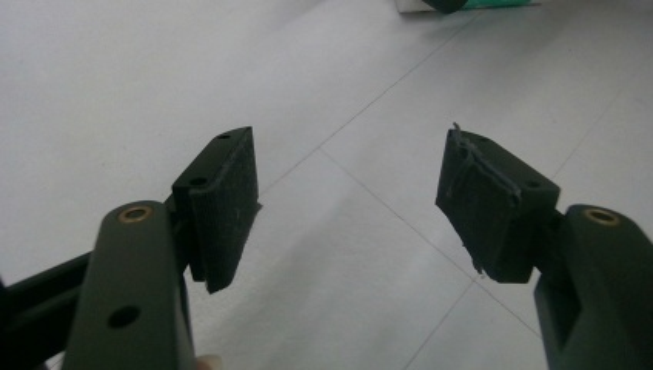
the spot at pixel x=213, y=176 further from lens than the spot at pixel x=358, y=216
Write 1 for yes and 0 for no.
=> 0
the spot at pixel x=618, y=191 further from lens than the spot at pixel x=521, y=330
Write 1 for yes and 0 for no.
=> 1
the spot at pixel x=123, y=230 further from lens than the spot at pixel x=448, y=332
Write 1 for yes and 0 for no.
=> 0
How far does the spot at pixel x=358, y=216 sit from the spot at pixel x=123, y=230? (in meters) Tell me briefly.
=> Around 0.099 meters.
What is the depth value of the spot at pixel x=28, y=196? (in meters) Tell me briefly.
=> Somewhere near 0.158 meters.
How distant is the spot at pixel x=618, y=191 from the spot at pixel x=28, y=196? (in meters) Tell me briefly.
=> The distance is about 0.280 meters.
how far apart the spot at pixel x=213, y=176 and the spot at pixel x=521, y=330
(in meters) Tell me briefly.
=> I'd say 0.129 meters.
